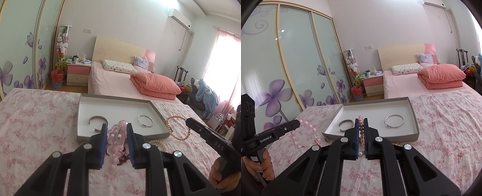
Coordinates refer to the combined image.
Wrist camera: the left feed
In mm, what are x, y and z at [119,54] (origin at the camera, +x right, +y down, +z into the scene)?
(-6, -945, 2148)

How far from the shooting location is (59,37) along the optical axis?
1.435 m

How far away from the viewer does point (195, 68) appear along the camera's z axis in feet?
7.658

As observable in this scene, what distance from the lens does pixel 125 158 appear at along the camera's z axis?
24.2cm

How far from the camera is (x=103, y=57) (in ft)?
6.820

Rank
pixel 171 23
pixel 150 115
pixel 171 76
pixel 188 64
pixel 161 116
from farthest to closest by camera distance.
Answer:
pixel 171 76, pixel 188 64, pixel 171 23, pixel 150 115, pixel 161 116

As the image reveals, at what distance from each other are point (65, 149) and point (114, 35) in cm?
227.5

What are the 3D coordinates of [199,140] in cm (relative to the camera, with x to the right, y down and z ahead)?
(39.4, 20.5, 37.4)

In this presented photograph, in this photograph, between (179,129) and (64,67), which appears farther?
(64,67)

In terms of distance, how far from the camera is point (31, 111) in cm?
26.1

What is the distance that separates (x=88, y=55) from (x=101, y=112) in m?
2.004

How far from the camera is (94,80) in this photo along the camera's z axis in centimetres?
142.6

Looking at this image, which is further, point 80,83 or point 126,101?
point 80,83

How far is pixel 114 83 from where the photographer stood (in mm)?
1412

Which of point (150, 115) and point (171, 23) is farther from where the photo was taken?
point (171, 23)

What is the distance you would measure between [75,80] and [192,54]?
10.606 ft

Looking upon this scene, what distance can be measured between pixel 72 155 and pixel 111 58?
2265 millimetres

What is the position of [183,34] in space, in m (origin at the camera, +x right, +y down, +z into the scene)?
(1.936, -1.942, 2.297)

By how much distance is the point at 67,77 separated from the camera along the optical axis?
190.0 cm

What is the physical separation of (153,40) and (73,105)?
257.8 centimetres

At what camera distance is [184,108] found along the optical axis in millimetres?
645

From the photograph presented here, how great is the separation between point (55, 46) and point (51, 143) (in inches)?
83.55

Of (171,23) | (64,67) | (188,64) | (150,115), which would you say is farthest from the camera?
(188,64)
